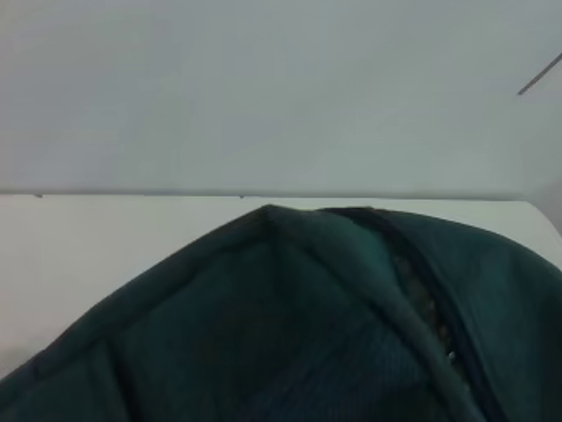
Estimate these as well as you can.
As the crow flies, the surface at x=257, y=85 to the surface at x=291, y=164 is 0.093 m.
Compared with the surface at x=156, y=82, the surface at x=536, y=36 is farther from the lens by 0.146 m.
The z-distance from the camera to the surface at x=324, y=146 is 0.541 m.
